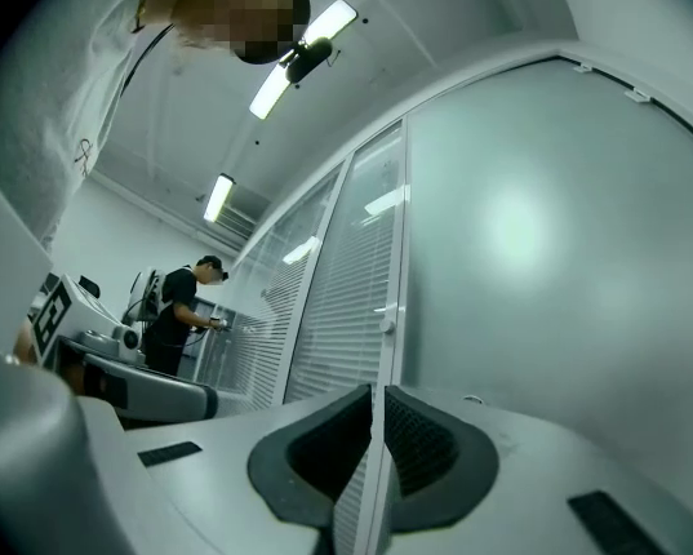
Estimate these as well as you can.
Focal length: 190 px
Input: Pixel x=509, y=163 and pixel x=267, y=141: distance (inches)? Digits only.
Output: 127.3
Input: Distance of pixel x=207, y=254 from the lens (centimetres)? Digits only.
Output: 386.4
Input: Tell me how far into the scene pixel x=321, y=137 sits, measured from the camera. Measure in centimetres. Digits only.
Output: 239.5
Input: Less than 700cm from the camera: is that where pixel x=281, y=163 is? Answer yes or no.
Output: Yes
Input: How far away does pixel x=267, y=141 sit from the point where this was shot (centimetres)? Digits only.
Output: 254.4
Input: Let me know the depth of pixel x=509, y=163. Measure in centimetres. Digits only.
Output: 33.6
